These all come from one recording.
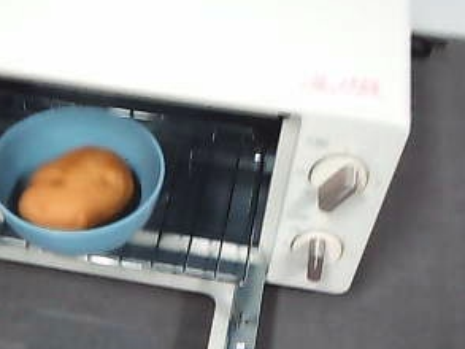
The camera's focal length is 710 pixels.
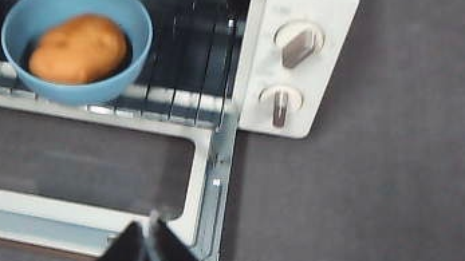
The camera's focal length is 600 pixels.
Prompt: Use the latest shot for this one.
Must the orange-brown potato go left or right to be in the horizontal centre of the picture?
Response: Right.

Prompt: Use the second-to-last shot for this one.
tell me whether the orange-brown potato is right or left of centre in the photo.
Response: Left.

